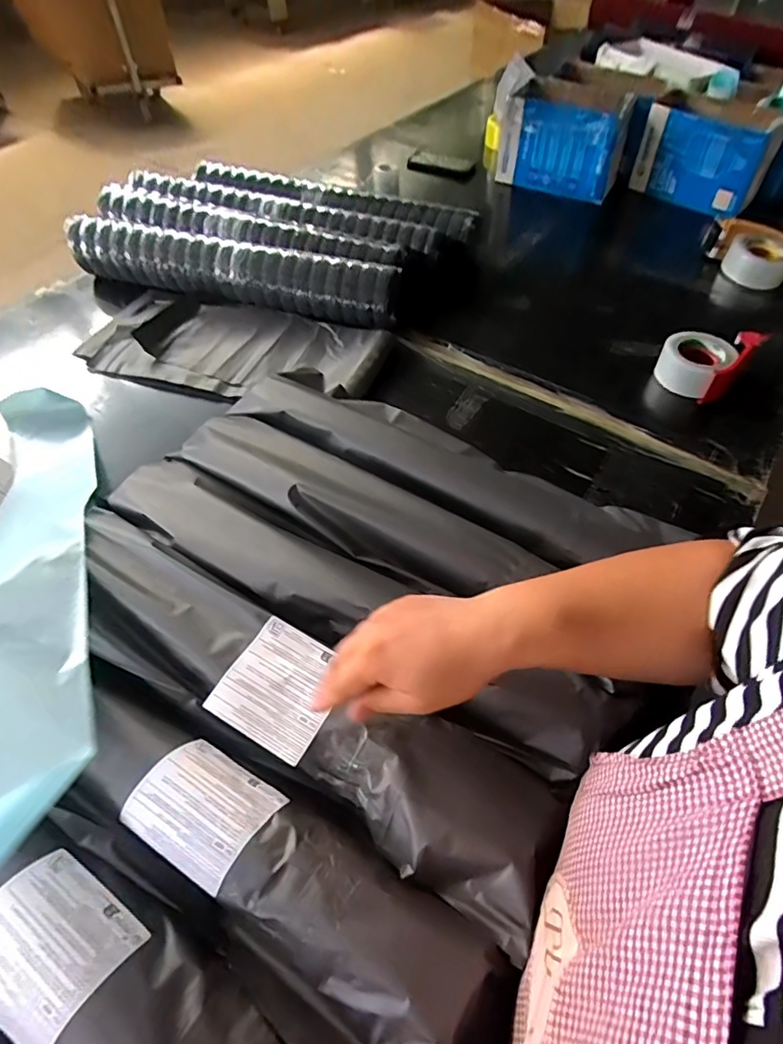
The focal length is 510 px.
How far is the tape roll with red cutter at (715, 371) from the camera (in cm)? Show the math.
Opposite edges: (666, 340), (769, 339)
Physical size parallel to the image plane ≈ 17.0 cm
Size in pixels = √((769 − 666)² + (340 − 339)²) = 103 px
Distance from the camera = focal length × physical size ÷ size in pixels = 510 × 17.0 ÷ 103 = 84.2 cm
